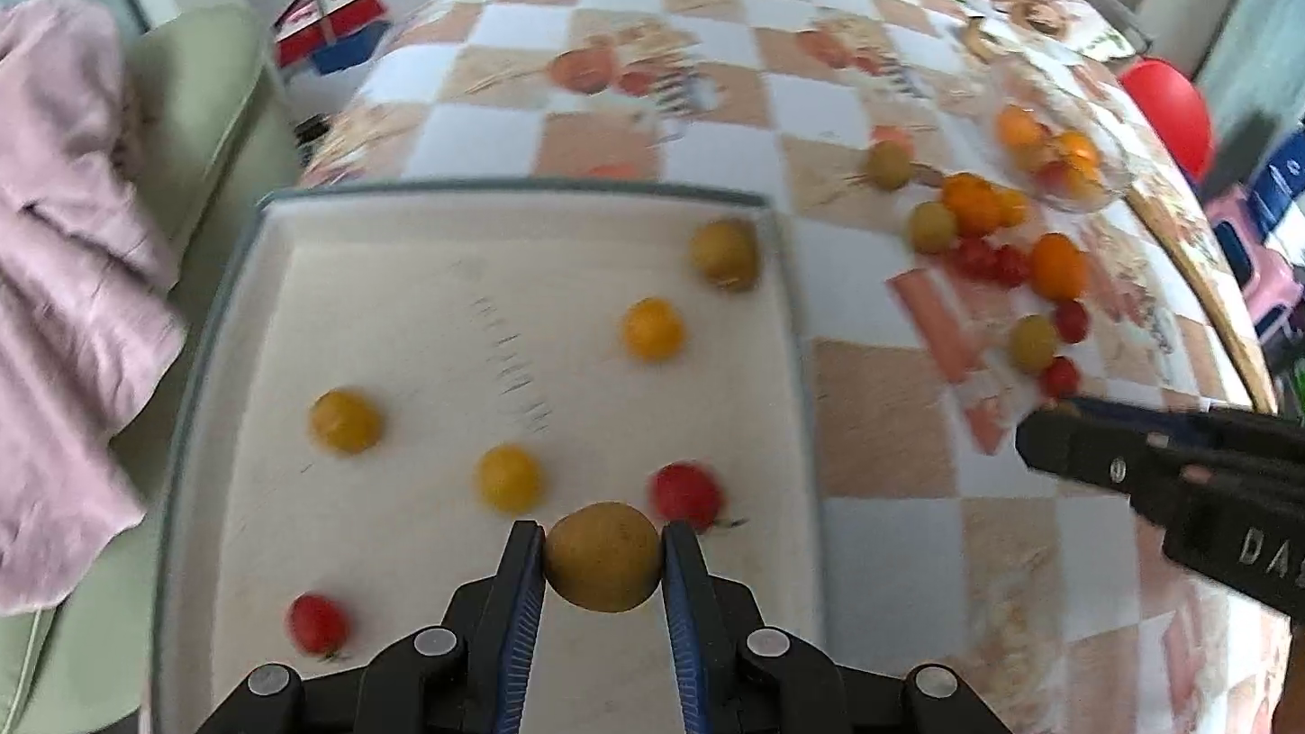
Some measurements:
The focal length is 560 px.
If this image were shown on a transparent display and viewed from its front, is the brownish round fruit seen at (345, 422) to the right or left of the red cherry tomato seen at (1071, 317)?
left

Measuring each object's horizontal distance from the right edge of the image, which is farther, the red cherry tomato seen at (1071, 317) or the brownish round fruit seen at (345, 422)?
the brownish round fruit

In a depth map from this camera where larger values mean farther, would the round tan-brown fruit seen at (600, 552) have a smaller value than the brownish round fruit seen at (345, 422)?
yes

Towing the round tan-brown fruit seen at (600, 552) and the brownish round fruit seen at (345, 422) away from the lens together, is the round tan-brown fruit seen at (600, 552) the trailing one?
yes

